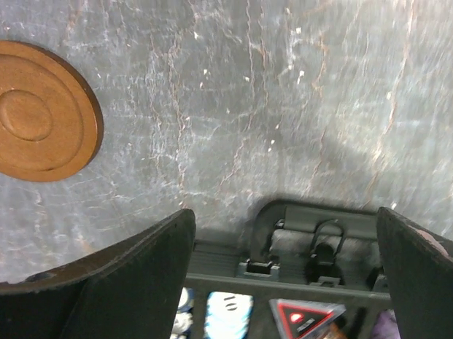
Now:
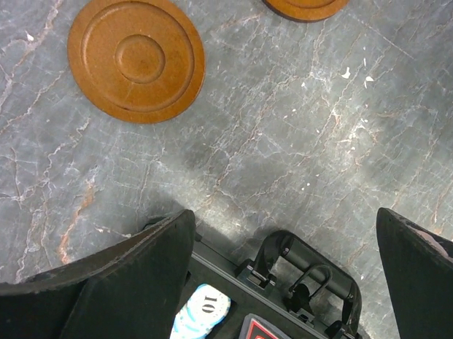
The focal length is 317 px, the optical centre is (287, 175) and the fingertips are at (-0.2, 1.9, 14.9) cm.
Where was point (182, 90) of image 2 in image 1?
[80, 123]
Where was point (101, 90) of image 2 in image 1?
[19, 164]
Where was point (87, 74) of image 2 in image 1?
out of view
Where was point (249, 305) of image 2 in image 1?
[263, 293]
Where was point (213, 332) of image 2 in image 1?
[250, 322]
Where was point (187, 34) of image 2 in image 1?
[40, 64]
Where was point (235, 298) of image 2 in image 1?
[247, 292]
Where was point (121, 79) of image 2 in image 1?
[27, 145]
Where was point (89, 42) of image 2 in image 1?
out of view
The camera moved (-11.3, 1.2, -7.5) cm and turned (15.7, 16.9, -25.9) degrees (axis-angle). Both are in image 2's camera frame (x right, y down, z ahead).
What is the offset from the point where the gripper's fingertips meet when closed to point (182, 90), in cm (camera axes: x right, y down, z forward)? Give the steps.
Match in image 1: (80, 123)
Lens distortion: small
With the camera's turn undone = (80, 123) rotated by (-15.7, -16.9, 25.9) degrees = (-31, 79)
Shift in x = -31 − 182 = -213 px
Pixels from centre = -31 − 287 = -318 px
Depth = (focal length × move right − pixels from centre × move ahead) ÷ shift = (317 × (-11.3) − (-318) × (-7.5)) ÷ (-213) = (-3582.1 − 2385) ÷ (-213) = -5967.1 ÷ (-213) = 28.0 cm
Right of the camera ≈ -9.4 cm
Down from the camera ≈ -7.6 cm
From the fingertips = (right, down, depth) − fingertips = (-9.4, -7.6, 28.0) − (-0.2, 1.9, 14.9) = (-9.2, -9.5, 13.1) cm
Is that point where the fingertips would close? no
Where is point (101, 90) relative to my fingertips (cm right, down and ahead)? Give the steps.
Match in image 1: (19, 164)
Lens distortion: small
With the camera's turn undone = (19, 164) rotated by (-15.7, -16.9, 25.9) degrees = (-157, 78)
Shift in x = -157 − 101 = -258 px
Pixels from centre = -157 − 287 = -444 px
Depth = (focal length × move right − pixels from centre × move ahead) ÷ shift = (317 × (-11.3) − (-444) × (-7.5)) ÷ (-258) = (-3582.1 − 3330) ÷ (-258) = -6912.1 ÷ (-258) = 26.8 cm
Right of the camera ≈ -15.9 cm
Down from the camera ≈ -7.4 cm
From the fingertips = (right, down, depth) − fingertips = (-15.9, -7.4, 26.8) − (-0.2, 1.9, 14.9) = (-15.7, -9.3, 11.9) cm
Is that point where the fingertips would close? no
